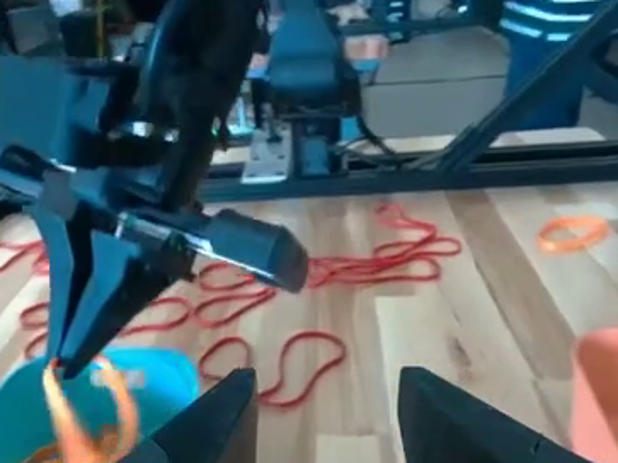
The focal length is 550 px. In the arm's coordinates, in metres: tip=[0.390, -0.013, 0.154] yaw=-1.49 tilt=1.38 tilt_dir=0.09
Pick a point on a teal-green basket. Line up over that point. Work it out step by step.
Teal-green basket: pixel (16, 434)
Where the gripper would land: below the image
Error right in the image ≈ -0.162 m
Error up in the image ≈ 0.126 m
Image right, in the arm's axes = (cos(yaw), sin(yaw)) = (cos(-1.49), sin(-1.49)) = (0.081, -0.997)
Image up, in the arm's axes = (-sin(yaw), cos(yaw)) = (0.997, 0.081)
Move = error right × image right + error up × image up = -0.162 × (0.081, -0.997) + 0.126 × (0.997, 0.081) = (0.113, 0.172) m
New position = tip + move = (0.390, -0.013) + (0.113, 0.172) = (0.503, 0.159) m
Length of the move = √(0.113² + 0.172²) = 0.206 m
Lined up before the move (within 0.02 m)? 0.206 ≥ 0.02, so no
